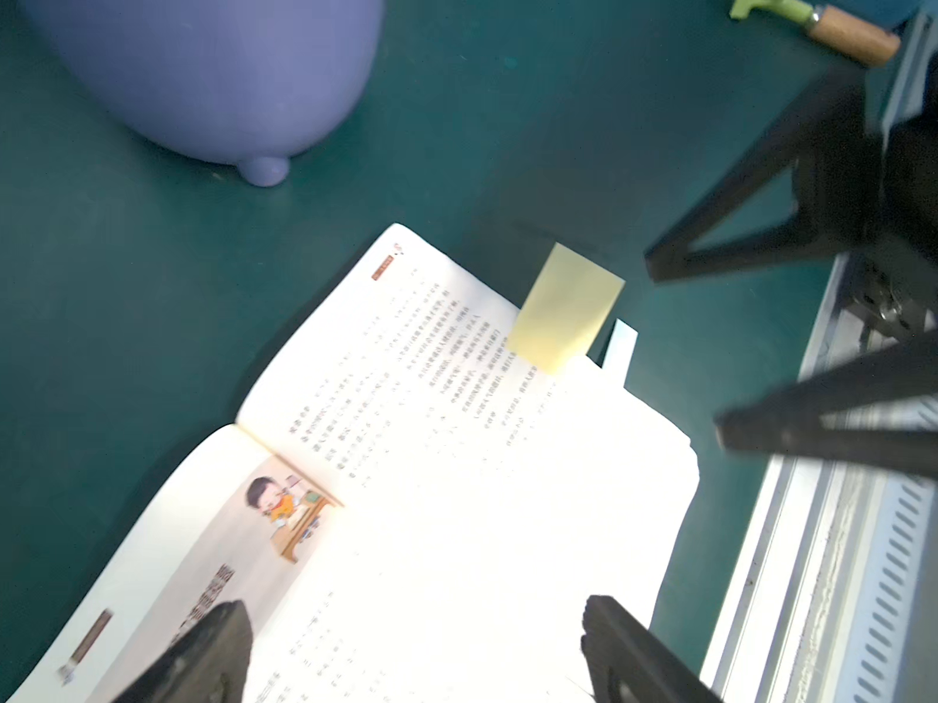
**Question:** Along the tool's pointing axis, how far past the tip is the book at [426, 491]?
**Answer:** 11.1 centimetres along the approach axis.

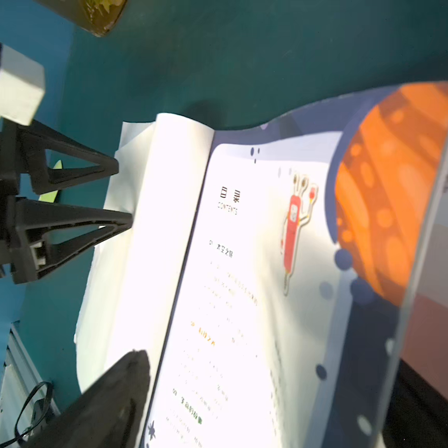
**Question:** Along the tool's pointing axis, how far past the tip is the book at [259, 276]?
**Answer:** 5.9 centimetres along the approach axis.

